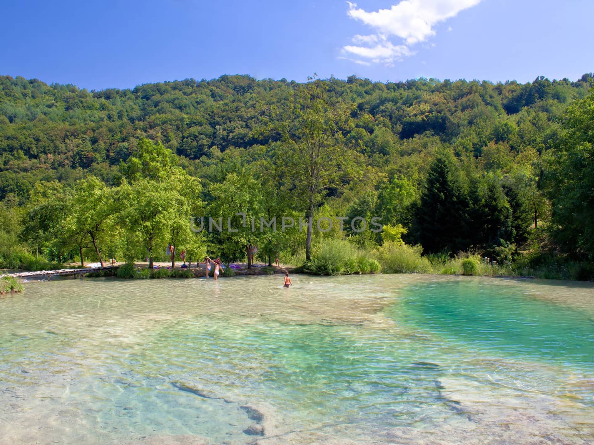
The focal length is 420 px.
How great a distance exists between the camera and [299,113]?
28.5 meters

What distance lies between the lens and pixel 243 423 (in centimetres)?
527

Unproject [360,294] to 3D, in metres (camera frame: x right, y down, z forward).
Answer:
(2.56, 2.91, 16.93)

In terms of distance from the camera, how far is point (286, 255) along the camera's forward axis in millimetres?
32491

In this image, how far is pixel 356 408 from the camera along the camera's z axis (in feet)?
18.9

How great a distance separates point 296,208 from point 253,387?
21948mm

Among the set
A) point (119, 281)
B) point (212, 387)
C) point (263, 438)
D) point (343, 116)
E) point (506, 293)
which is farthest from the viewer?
point (343, 116)

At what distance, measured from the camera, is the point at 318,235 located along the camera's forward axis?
33719 mm

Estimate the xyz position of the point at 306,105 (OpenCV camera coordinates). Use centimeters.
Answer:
(62, -803, 2876)

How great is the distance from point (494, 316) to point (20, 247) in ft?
102

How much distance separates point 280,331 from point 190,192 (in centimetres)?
1932

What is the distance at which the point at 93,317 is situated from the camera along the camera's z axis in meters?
12.1

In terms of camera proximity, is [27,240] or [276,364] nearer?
[276,364]

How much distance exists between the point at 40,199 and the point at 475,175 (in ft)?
117

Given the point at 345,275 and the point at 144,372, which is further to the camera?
the point at 345,275

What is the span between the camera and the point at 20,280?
861 inches

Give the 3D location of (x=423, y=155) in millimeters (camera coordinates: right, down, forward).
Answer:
(23401, -12433, 78520)

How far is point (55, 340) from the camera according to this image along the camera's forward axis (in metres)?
9.38

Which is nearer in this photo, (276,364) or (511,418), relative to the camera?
(511,418)

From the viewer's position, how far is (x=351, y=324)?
11.2 metres

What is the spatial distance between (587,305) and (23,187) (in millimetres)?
82928

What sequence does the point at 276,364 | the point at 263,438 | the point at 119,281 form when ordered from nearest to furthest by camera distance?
the point at 263,438
the point at 276,364
the point at 119,281

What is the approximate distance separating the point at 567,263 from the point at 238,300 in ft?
58.8
